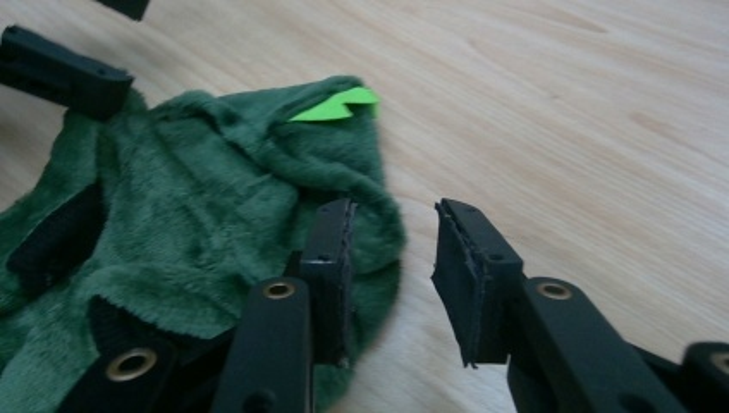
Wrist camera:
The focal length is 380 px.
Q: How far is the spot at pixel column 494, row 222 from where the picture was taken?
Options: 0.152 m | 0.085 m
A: 0.152 m
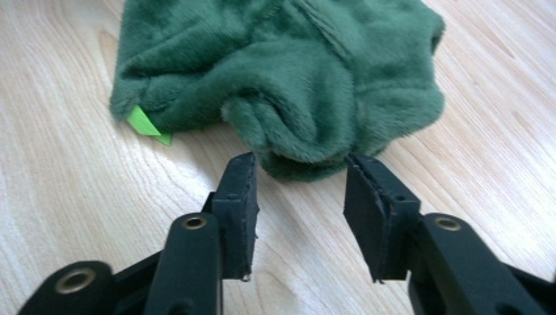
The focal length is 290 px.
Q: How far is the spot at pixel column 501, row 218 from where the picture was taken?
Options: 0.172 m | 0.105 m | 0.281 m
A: 0.172 m
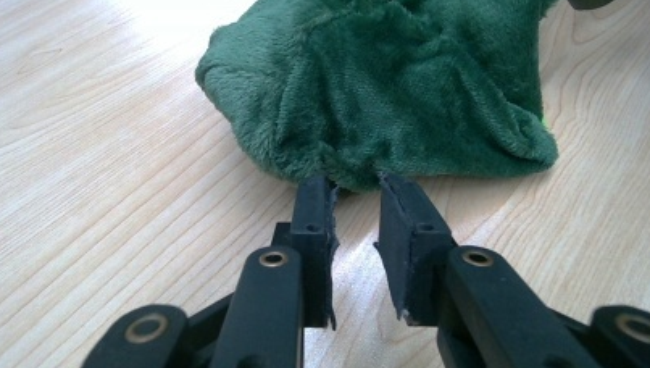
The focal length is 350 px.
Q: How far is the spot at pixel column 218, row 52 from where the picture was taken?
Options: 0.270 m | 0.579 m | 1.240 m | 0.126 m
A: 0.126 m
